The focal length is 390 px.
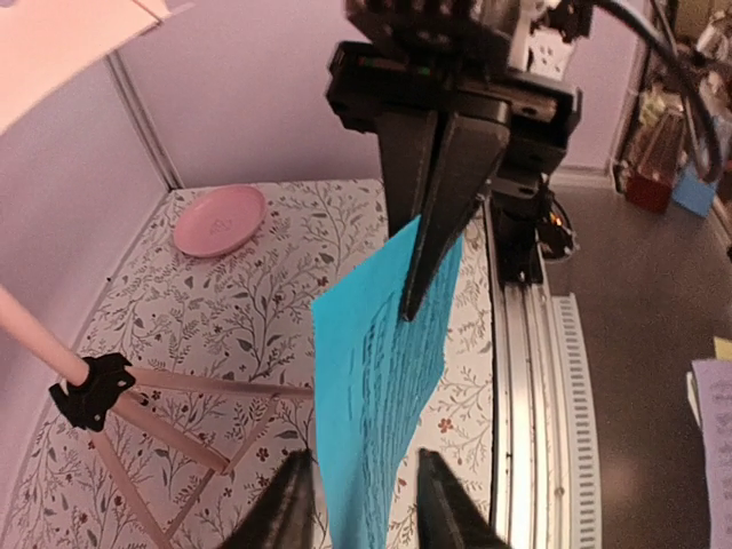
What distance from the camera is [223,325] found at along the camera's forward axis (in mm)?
578

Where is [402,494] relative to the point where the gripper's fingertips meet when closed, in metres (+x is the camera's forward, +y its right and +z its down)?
(0.294, 0.044, 0.201)

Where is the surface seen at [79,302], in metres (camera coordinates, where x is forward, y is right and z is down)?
(0.625, -0.556, 0.064)

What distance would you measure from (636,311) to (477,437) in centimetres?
31.6

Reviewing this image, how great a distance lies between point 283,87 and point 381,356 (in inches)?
26.90

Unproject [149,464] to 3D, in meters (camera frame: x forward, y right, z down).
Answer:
(0.436, -0.294, 0.268)

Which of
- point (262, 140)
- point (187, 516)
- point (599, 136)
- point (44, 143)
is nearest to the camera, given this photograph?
point (187, 516)

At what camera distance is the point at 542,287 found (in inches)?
21.40

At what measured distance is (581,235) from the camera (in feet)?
1.973

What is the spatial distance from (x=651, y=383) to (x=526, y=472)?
220 mm

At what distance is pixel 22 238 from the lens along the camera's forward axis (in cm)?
49.0

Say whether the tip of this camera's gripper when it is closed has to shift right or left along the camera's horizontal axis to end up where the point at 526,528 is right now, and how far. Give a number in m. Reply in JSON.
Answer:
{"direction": "right", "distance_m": 0.179}

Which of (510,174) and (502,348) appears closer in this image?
(510,174)

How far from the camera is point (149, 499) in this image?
40.3 centimetres

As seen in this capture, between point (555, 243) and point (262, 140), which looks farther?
point (262, 140)

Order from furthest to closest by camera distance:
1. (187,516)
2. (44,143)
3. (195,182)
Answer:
(195,182), (44,143), (187,516)

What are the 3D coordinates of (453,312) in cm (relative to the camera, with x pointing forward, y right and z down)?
(54.1, 12.8, 6.1)

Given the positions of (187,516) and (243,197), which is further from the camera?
(243,197)

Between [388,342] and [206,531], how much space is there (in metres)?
0.427

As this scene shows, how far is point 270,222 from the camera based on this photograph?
72.4 centimetres

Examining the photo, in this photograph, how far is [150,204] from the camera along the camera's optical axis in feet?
2.722

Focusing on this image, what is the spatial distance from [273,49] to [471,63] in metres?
0.623

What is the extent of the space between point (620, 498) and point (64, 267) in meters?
0.940

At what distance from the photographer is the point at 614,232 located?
59.5cm

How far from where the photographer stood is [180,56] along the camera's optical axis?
0.641 metres

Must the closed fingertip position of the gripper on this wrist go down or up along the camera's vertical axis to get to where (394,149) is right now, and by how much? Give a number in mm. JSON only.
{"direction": "up", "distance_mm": 95}

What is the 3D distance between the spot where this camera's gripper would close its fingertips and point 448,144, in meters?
0.107
